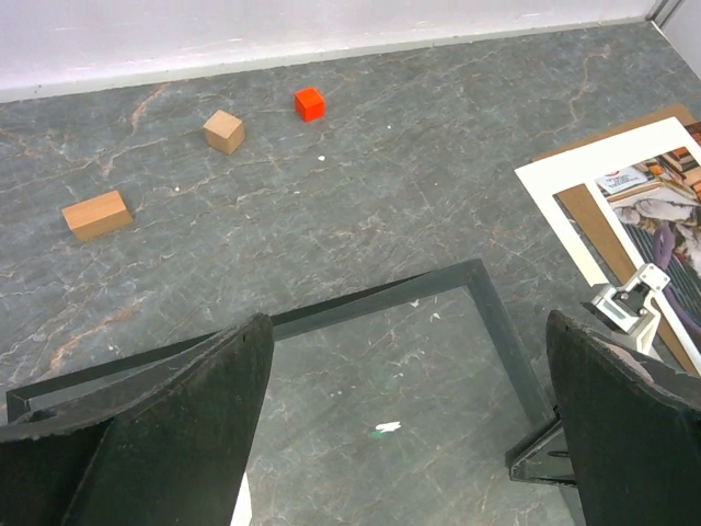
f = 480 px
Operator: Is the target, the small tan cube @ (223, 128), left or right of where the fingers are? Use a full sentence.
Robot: Relative to my fingers, the small tan cube @ (223, 128) is on my left.
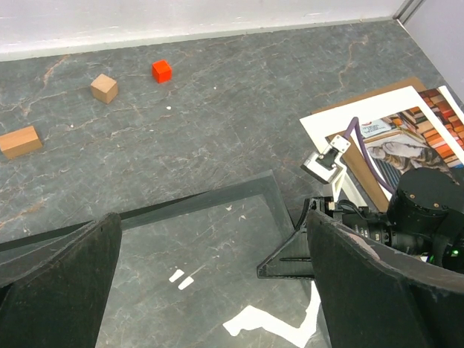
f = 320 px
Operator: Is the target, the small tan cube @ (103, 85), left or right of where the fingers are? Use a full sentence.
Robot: Relative to my fingers, the small tan cube @ (103, 85) is on my left.
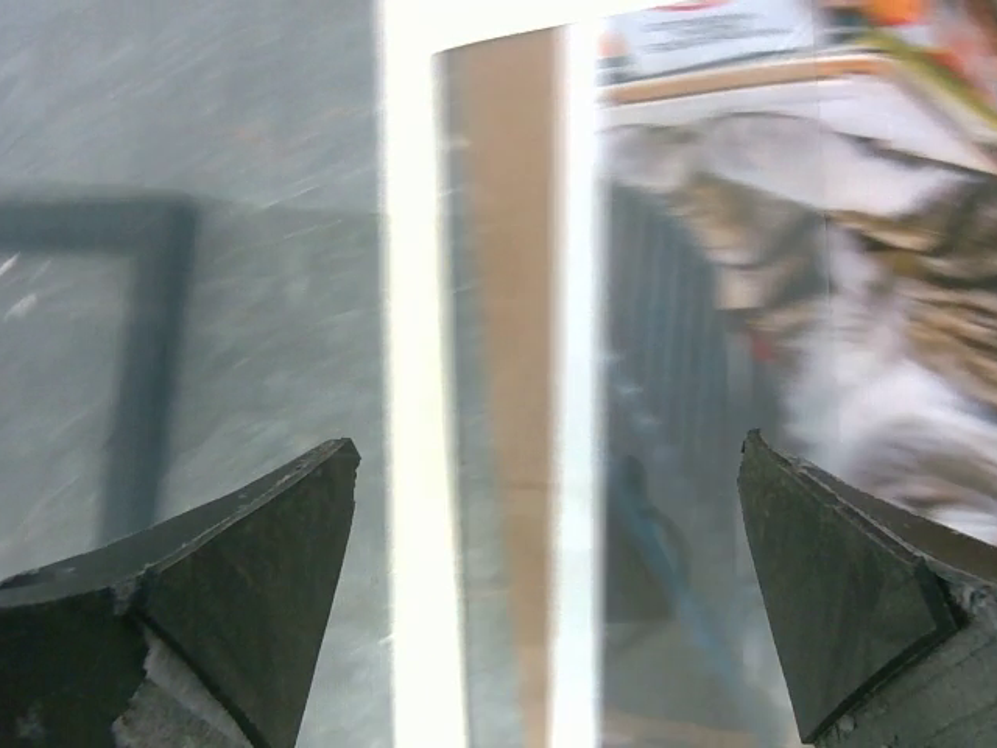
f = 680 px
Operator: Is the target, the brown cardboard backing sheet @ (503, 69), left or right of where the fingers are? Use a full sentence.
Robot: Relative to my fingers, the brown cardboard backing sheet @ (503, 69) is on my left.
